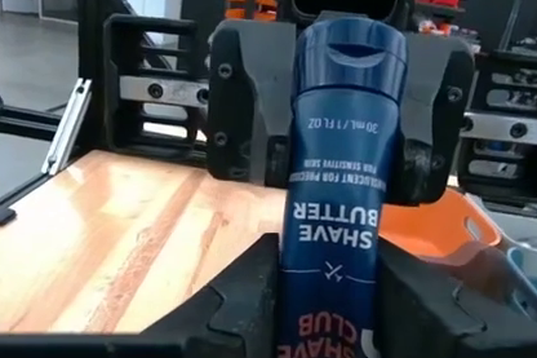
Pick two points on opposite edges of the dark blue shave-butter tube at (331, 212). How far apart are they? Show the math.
Real size: about 2.1 cm
Edge pixels: (286, 210), (378, 216)
Size in pixels = sqrt((378 - 286)^2 + (216 - 210)^2) = 92 px
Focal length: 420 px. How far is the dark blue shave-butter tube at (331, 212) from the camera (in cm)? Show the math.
Distance from the camera = focal length * real size / size in pixels = 420 * 2.1 / 92 = 9.6 cm
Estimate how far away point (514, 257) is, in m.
0.39
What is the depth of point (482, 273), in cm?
38.6
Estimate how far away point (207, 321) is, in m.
0.06
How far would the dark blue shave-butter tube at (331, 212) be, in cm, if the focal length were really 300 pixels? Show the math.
Distance from the camera = focal length * real size / size in pixels = 300 * 2.1 / 92 = 6.8 cm
